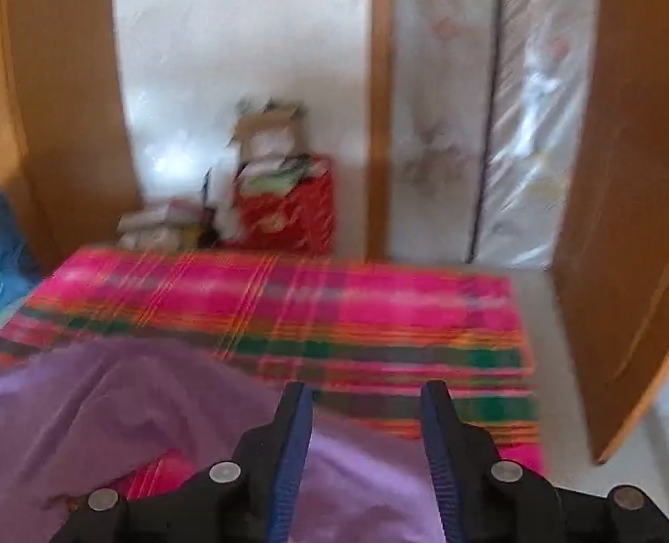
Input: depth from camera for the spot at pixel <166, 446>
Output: ~39.1 cm
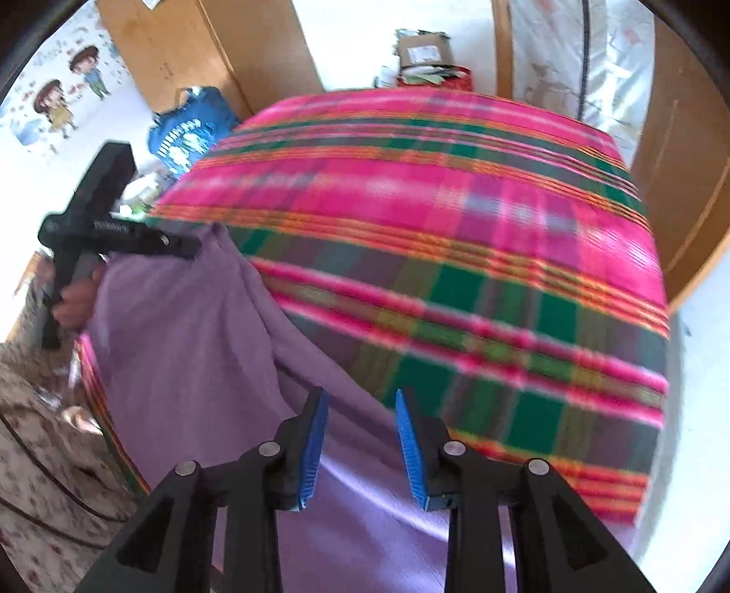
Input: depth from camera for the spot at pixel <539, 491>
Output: ~5.9 cm
